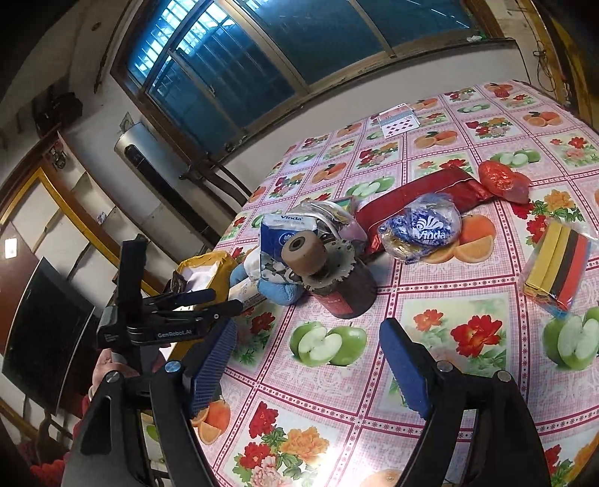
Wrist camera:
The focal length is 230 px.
### in the frame, does the Vinda tissue bag at <421, 227> sit left or right of the tape roll?
Right

### The tape roll at <303, 249> needs to end up where the red can at <343, 292> is; how far left/right, up/down and forward/back should it go by the camera's axes? (in cm)
Right: 3.2 centimeters; down: 3.5 centimeters; forward: 1.7 centimeters

### Would the tape roll turn out too wide for fingers spreading to 5.1 centimeters?
No

